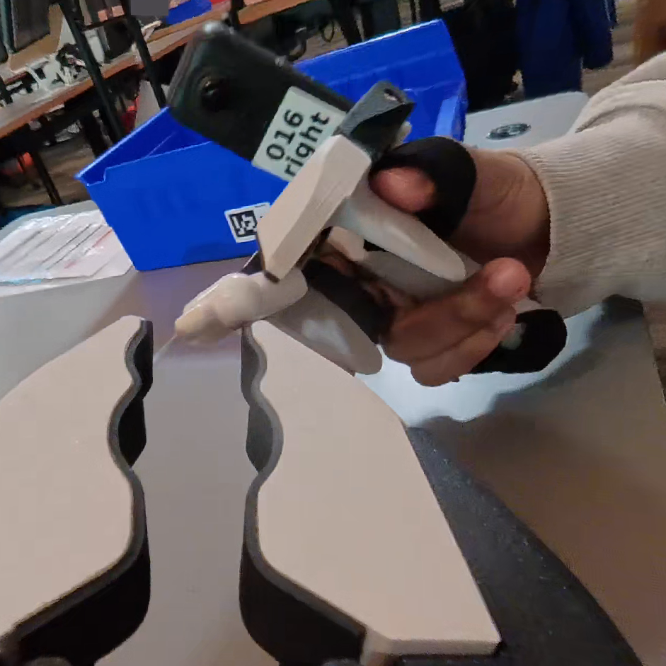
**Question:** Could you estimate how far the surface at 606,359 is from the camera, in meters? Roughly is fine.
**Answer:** 0.30 m

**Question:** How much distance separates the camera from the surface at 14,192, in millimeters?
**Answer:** 4371 mm

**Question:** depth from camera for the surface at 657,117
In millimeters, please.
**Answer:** 285 mm

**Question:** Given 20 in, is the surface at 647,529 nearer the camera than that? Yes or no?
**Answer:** Yes

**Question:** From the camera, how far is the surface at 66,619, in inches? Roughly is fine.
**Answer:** 2 in

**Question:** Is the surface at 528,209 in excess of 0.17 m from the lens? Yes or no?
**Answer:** Yes

